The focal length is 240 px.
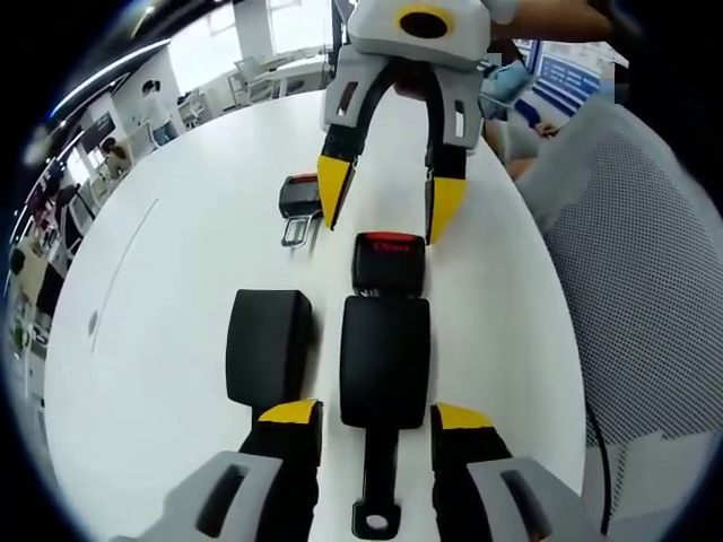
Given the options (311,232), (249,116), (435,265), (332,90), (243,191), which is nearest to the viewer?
(332,90)

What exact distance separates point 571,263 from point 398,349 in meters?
0.211

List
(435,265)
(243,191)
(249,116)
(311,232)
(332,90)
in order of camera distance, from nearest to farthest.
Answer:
(332,90), (435,265), (311,232), (243,191), (249,116)

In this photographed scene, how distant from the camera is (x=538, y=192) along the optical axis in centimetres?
22.4

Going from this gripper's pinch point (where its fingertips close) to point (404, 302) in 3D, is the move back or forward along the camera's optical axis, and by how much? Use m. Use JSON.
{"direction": "forward", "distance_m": 0.026}

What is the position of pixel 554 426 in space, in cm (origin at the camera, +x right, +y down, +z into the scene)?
(14.4, 10.8, 12.2)

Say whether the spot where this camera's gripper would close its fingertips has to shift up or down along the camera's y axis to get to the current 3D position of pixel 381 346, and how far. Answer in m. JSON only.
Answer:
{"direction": "up", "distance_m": 0.026}

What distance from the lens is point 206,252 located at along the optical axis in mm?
211

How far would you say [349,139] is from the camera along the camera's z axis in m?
0.132

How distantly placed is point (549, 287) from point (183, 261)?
0.381m

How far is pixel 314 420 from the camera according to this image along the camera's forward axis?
8.8 centimetres

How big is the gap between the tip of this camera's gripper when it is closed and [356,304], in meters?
0.057

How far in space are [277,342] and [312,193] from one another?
13.8 cm

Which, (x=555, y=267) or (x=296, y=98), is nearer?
(x=555, y=267)

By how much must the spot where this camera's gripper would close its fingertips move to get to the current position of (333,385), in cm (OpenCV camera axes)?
(-2.8, 0.7, 3.5)

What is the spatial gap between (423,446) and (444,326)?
0.285 feet

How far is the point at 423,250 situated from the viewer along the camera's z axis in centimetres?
16.3

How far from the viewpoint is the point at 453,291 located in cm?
18.0

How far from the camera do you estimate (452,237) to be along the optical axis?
20.6 cm

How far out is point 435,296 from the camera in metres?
0.179

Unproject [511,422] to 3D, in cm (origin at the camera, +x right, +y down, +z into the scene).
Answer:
(10.1, 9.7, 13.0)

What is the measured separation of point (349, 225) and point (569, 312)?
240 mm

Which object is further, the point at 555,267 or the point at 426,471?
the point at 555,267

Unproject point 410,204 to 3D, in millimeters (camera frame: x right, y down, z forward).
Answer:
(40, -83, 227)

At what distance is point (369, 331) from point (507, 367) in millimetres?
109

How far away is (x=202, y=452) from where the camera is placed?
12.1 centimetres

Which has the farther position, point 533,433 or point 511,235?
point 511,235
